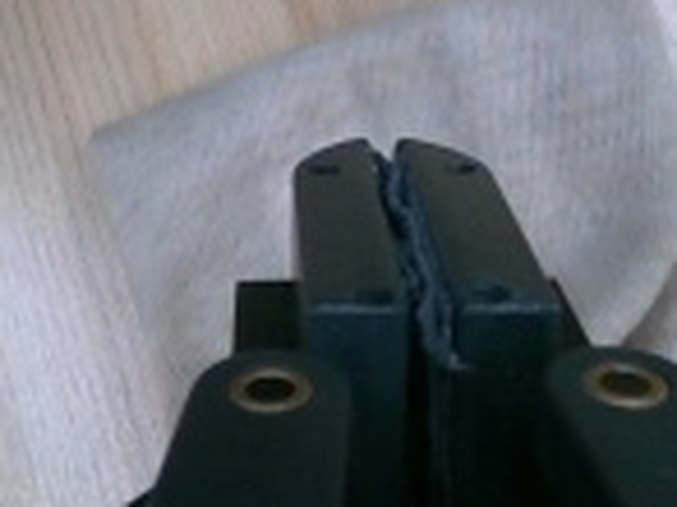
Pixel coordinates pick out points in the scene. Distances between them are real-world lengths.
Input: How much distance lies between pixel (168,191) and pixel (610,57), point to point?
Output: approximately 7.5 centimetres
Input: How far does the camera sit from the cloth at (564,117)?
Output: approximately 15.9 centimetres
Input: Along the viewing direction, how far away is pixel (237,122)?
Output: approximately 16.4 centimetres
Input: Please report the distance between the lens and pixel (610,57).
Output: approximately 16.1 centimetres
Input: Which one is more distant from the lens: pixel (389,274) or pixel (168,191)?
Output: pixel (168,191)
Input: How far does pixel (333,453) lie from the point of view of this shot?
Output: approximately 5.6 centimetres
